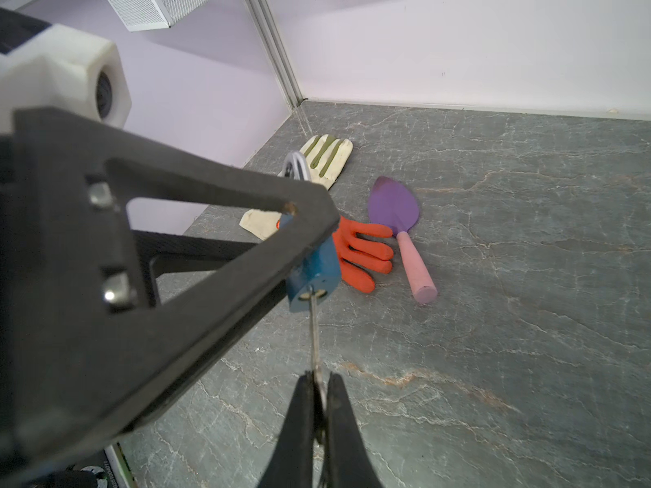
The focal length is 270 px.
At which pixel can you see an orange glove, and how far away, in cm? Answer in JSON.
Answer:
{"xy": [361, 253], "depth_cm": 38.7}

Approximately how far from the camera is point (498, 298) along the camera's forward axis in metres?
0.314

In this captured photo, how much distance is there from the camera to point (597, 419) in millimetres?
240

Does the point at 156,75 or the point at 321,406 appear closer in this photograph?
the point at 321,406

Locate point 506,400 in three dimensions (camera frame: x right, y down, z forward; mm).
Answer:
(168, 137, 265)

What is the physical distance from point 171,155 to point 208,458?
0.369m

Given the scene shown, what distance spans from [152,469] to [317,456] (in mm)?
265

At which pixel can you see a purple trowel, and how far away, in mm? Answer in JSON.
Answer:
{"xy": [396, 210], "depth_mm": 415}

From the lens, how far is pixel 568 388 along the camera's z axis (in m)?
0.256

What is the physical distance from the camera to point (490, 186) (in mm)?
394

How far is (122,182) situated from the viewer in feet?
0.221

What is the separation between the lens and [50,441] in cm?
3.7

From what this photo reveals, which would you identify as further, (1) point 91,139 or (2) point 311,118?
(2) point 311,118

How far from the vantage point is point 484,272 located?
0.333 metres

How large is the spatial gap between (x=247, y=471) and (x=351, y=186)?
1.305 feet

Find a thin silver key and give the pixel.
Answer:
(314, 338)

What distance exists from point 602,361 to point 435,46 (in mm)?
488

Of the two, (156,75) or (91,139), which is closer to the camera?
(91,139)

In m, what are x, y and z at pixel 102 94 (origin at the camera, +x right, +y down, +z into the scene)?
(-0.093, -0.058, 0.109)

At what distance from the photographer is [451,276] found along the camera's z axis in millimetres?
344
